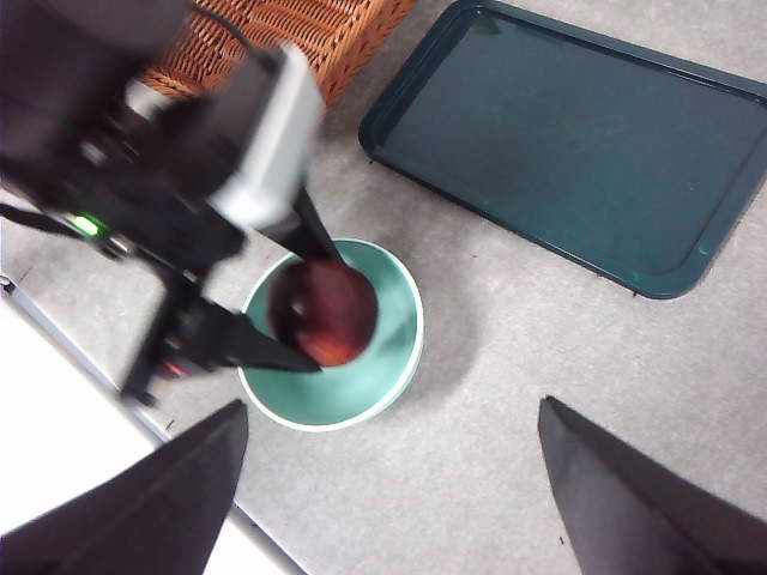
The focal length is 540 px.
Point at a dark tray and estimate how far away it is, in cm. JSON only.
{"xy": [575, 145], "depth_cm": 37.7}
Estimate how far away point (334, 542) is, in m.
0.33
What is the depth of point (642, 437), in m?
0.30
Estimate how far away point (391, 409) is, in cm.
35.1
